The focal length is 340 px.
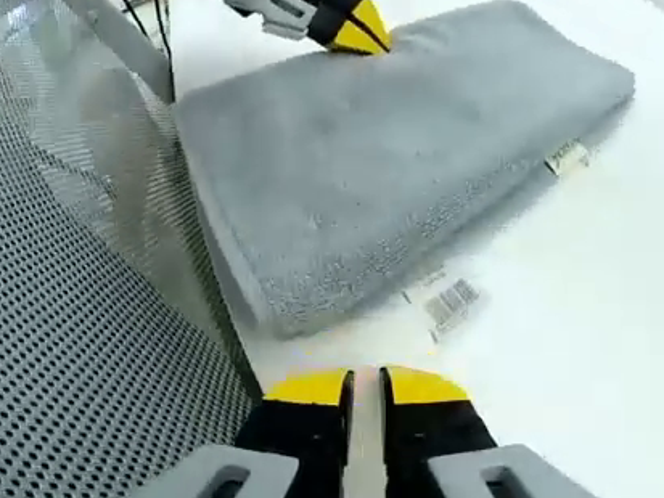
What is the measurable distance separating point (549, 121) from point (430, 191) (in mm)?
107

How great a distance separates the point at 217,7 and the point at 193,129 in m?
0.343

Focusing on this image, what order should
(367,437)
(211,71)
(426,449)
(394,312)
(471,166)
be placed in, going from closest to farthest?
(426,449) < (367,437) < (394,312) < (471,166) < (211,71)

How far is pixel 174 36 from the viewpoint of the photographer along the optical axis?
0.338 meters

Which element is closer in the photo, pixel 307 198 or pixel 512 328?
pixel 512 328

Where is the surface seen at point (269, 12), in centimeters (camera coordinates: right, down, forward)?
(-4.6, -15.7, 18.6)

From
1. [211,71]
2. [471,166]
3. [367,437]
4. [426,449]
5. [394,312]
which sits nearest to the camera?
[426,449]

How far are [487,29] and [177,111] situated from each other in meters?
0.268

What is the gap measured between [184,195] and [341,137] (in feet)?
0.329

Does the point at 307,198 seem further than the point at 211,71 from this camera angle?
No

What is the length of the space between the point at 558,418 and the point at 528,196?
114 millimetres

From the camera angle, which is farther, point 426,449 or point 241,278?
point 241,278

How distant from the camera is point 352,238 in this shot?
0.482 ft

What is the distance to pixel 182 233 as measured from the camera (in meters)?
0.175

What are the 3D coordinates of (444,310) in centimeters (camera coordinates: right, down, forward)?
(4.7, 2.7, 13.7)

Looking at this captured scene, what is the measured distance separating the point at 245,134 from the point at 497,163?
14.1cm

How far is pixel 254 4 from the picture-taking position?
0.179 m

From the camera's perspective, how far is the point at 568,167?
165 millimetres

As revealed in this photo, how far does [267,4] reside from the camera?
18.2cm

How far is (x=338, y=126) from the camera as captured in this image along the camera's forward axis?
184 mm

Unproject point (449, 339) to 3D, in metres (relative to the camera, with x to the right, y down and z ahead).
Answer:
(0.047, 0.038, 0.130)

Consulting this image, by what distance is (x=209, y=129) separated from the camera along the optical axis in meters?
0.185

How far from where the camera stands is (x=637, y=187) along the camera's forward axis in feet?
0.496
